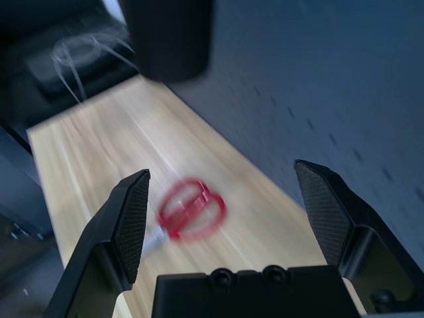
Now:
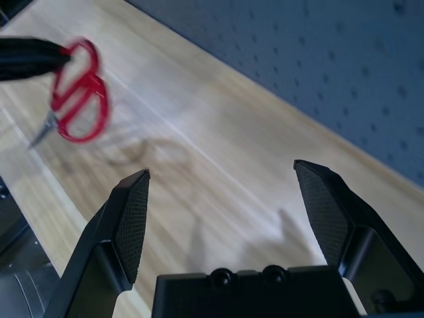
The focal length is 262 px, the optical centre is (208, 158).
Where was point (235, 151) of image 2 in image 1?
[245, 245]
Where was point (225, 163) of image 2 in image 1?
[235, 254]
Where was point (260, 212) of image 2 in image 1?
hidden
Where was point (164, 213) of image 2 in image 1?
hidden
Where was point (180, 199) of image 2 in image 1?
hidden
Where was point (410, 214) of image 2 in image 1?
out of view
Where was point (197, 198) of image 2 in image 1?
hidden
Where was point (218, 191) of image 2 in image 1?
hidden
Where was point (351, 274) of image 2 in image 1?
on the gripper
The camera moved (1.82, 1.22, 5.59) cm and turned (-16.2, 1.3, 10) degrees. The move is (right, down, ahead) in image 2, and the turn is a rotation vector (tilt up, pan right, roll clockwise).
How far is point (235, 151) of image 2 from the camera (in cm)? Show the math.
In image 1: (245, 245)
Lens distortion: small
Without the rotation = (245, 245) rotated by (16.2, -1.3, -10) degrees = (245, 161)
Disparity in x = 245 - 235 = 10 px
Pixels from centre = 245 - 208 = 37 px
Depth = (focal length · move right - pixels from centre · move ahead) / disparity = (262 · 1.82 - 37 · 5.59) / 10 = (476.84 - 206.83) / 10 = 270.01 / 10 = 27.0 cm
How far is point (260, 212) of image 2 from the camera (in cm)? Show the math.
In image 1: hidden, so can't triangulate
Depth by eye ≈ 25.1 cm
